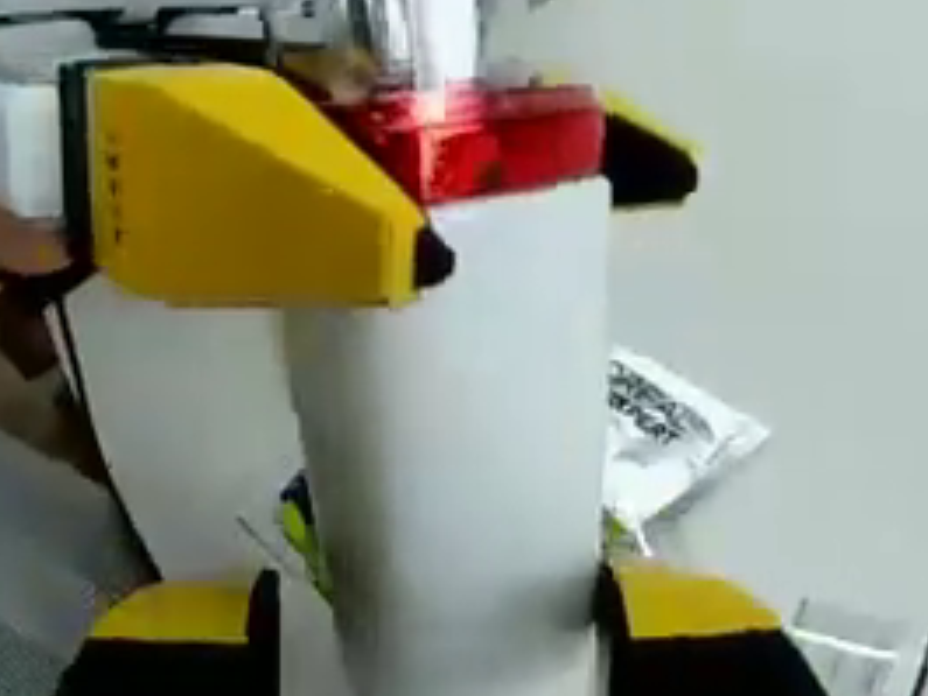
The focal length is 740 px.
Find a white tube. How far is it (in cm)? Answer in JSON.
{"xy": [449, 410], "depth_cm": 8.5}
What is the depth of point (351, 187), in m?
0.064
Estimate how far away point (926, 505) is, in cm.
19.1
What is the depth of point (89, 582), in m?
0.280
